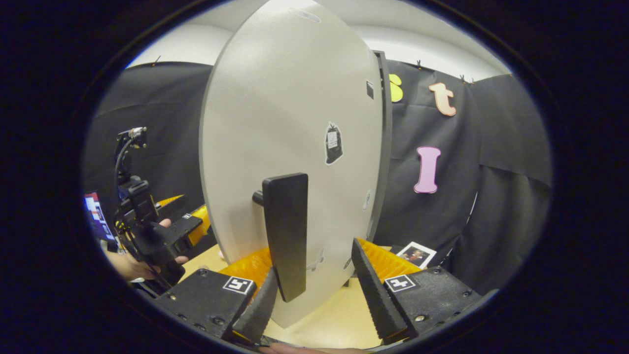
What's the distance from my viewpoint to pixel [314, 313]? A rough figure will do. about 36 cm
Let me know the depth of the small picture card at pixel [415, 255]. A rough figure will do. about 53 cm
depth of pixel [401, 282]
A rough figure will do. about 6 cm
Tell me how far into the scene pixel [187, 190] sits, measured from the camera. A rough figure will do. about 80 cm
